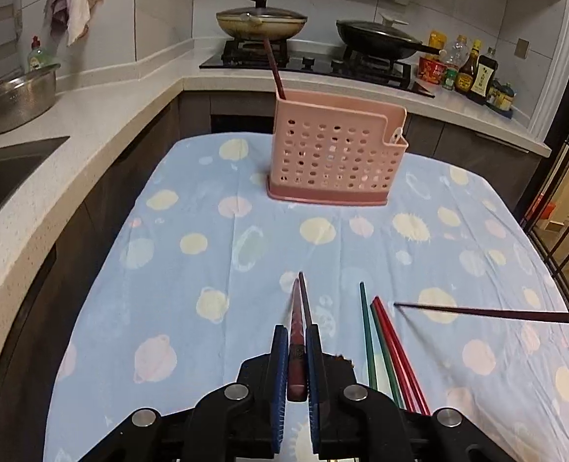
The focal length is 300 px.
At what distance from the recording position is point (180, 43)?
0.98 metres

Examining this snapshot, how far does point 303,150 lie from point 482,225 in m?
0.34

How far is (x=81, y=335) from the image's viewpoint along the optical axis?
0.24 metres

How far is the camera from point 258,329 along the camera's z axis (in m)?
0.28

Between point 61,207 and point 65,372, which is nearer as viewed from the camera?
point 65,372

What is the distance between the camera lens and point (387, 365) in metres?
0.26

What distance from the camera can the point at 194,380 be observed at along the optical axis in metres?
0.23

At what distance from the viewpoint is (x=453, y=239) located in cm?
41.0

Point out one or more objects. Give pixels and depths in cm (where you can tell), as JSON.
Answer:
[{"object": "pink perforated utensil holder", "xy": [337, 159], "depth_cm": 38.8}, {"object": "blue planet-print cloth", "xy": [207, 240], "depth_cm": 35.4}, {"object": "dark red chopstick", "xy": [296, 324]}, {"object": "steel bowl", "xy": [20, 100]}]

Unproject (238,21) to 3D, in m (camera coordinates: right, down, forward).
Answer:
(-0.150, -0.671, 0.793)

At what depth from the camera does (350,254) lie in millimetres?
364

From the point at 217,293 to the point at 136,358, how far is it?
0.348ft

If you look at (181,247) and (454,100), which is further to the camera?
(454,100)

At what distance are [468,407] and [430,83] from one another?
1.25 meters

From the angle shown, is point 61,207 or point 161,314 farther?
point 61,207

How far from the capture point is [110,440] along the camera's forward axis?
4.7 cm

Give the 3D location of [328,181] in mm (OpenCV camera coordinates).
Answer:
(60, -68, 413)

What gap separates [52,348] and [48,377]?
4.1 cm
